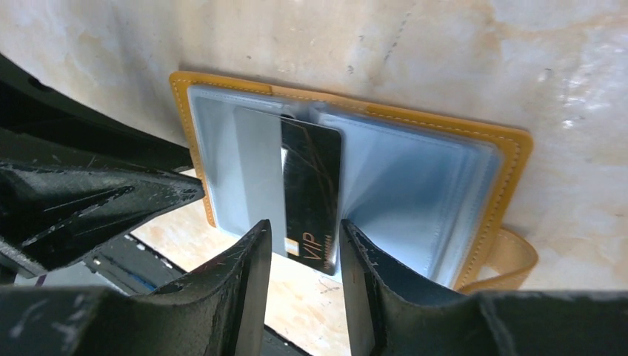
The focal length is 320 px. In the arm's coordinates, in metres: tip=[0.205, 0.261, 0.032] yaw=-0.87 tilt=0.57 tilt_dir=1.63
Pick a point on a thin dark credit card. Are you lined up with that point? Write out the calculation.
Thin dark credit card: at (310, 141)
Where the gripper would land: (313, 215)
Offset right in the picture ≈ -0.001 m
Offset up in the picture ≈ 0.040 m
Picture right, in the arm's axes = (cos(yaw), sin(yaw)) = (cos(-0.87), sin(-0.87)) = (0.645, -0.764)
Picture up, in the arm's axes = (-sin(yaw), cos(yaw)) = (0.764, 0.645)
Move = offset right · picture right + offset up · picture up = -0.001 · (0.645, -0.764) + 0.040 · (0.764, 0.645) = (0.030, 0.027) m
Target = tip + move = (0.205, 0.261) + (0.030, 0.027) = (0.235, 0.288) m
Distance to move = √(0.030² + 0.027²) = 0.040 m
Lined up (within 0.02 m)? 0.040 ≥ 0.02, so no
